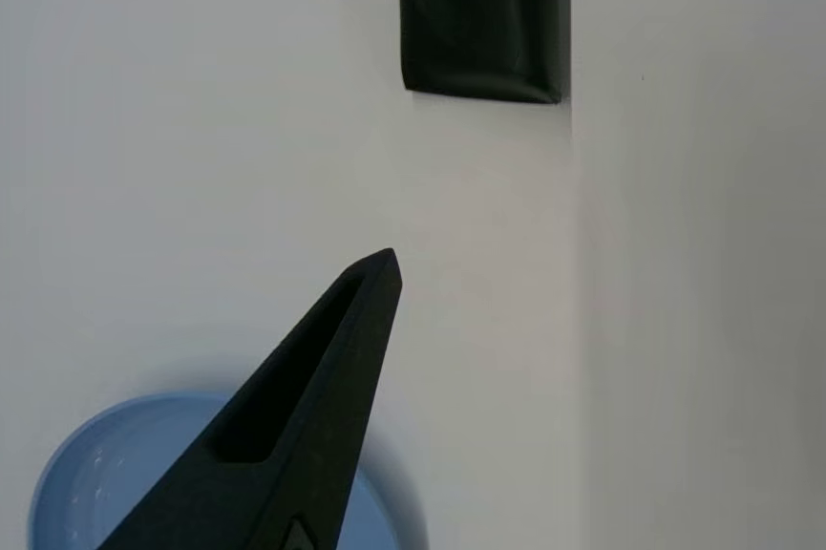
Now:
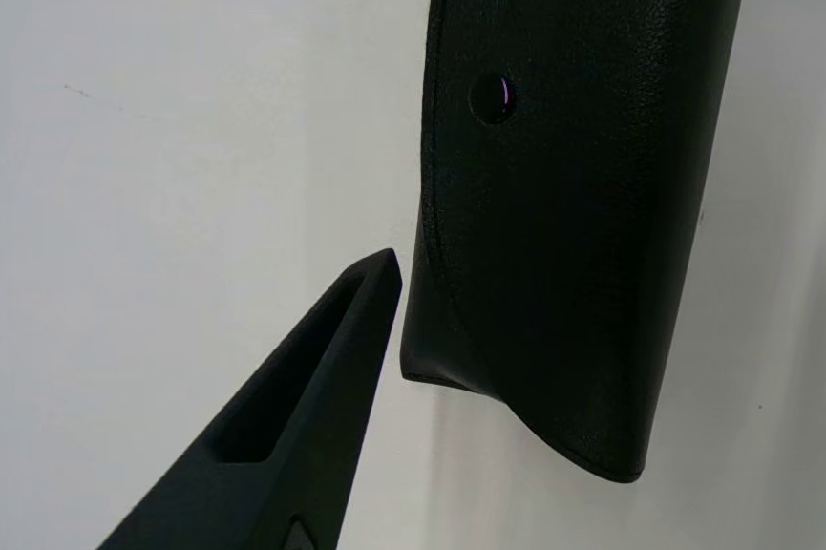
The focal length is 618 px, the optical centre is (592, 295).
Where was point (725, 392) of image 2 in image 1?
[625, 70]
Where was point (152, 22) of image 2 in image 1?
out of view
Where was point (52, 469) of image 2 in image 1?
[211, 210]
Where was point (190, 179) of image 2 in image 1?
out of view
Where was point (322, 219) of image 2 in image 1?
[356, 0]
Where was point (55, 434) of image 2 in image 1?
[212, 184]
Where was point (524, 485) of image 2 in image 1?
[506, 166]
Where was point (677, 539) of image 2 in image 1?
[617, 191]
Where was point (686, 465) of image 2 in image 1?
[611, 131]
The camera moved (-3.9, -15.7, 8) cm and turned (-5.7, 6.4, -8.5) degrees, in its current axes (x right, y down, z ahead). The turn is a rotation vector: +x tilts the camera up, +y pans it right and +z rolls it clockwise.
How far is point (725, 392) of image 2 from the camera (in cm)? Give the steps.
Same point in image 1: (625, 70)
Lens distortion: small
Corrected for the turn = (625, 70) rotated by (5.7, -6.4, 8.5) degrees = (595, 1)
Parallax in y = 1 - 392 = -391 px
Pixels from centre = 1 - 295 = -294 px
Depth = (focal length * move down - pixels from centre * move ahead) / parallax = (618 * (-15.7) - (-294) * 8) / (-391) = (-9702.6 - (-2352)) / (-391) = -7350.6 / (-391) = 18.8 cm
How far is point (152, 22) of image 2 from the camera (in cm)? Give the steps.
Same point in image 1: out of view, so can't triangulate
Estimated depth ≈ 15.8 cm
